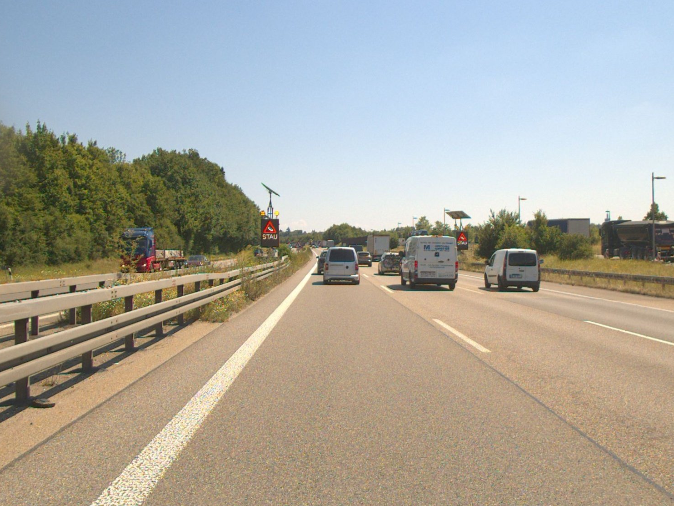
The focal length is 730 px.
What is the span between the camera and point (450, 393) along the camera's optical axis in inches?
320

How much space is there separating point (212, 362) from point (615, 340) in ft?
25.1

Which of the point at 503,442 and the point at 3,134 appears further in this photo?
the point at 3,134

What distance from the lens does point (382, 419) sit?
6830 mm

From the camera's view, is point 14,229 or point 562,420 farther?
point 14,229

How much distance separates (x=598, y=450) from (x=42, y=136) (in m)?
74.8

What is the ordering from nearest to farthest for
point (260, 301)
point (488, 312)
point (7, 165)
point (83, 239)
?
1. point (488, 312)
2. point (260, 301)
3. point (7, 165)
4. point (83, 239)

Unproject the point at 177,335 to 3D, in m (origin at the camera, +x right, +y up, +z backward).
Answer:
(-2.96, -1.46, -13.69)

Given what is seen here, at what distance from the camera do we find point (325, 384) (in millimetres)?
8596

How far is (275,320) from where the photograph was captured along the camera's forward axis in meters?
16.6

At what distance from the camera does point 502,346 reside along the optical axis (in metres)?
12.2

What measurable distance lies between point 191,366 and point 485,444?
16.7 ft

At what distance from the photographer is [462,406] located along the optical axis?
7.44 metres

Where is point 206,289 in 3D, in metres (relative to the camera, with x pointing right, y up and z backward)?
(-3.35, -0.89, -18.90)

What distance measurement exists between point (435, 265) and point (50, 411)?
24664 millimetres

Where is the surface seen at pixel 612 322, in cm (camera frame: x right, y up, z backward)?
(636, -153, -1683)

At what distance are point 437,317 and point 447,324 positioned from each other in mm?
1977

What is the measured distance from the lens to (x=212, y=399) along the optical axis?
25.4ft

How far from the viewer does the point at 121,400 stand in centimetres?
772

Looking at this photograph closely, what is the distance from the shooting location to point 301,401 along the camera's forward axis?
299 inches

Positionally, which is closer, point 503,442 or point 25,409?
point 503,442

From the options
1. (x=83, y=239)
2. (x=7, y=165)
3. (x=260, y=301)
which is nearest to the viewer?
(x=260, y=301)

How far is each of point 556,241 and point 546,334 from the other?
183ft
